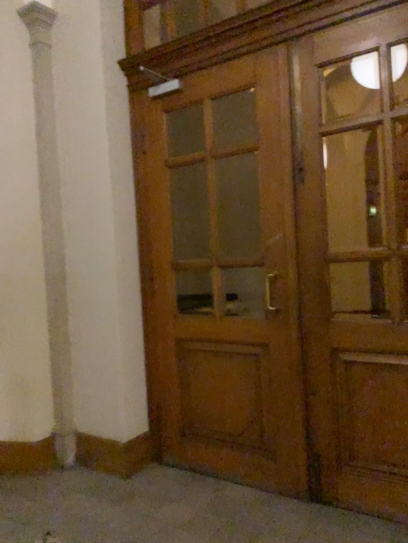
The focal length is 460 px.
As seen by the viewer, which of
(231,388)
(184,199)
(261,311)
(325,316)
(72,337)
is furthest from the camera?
(72,337)

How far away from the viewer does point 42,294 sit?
328 centimetres

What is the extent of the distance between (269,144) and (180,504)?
7.14 feet

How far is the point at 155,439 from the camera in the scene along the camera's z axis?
3203 mm

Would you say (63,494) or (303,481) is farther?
(63,494)

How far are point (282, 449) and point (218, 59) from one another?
2396mm

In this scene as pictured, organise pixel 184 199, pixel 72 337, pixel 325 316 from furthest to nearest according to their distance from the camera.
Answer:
pixel 72 337 > pixel 184 199 > pixel 325 316

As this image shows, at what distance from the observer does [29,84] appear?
327 cm

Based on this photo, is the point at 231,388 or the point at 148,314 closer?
the point at 231,388

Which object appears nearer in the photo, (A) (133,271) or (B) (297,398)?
(B) (297,398)

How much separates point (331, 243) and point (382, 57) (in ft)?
3.23

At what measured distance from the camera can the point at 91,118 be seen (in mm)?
3125

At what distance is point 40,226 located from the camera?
3.28 meters

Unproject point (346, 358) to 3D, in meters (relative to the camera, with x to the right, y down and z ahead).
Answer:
(0.78, 0.51, 2.49)

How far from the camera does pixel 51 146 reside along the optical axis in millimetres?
3270

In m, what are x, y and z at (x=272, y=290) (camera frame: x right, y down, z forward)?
(0.41, 0.15, 2.73)

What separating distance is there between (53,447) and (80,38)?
2937 mm

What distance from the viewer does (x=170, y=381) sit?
316cm

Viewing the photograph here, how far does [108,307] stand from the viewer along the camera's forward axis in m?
3.15

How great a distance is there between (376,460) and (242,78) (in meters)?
2.32

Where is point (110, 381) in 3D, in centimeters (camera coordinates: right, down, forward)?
(-65, 81, 318)

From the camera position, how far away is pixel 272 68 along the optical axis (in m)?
2.64

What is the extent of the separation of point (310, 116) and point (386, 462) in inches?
75.6
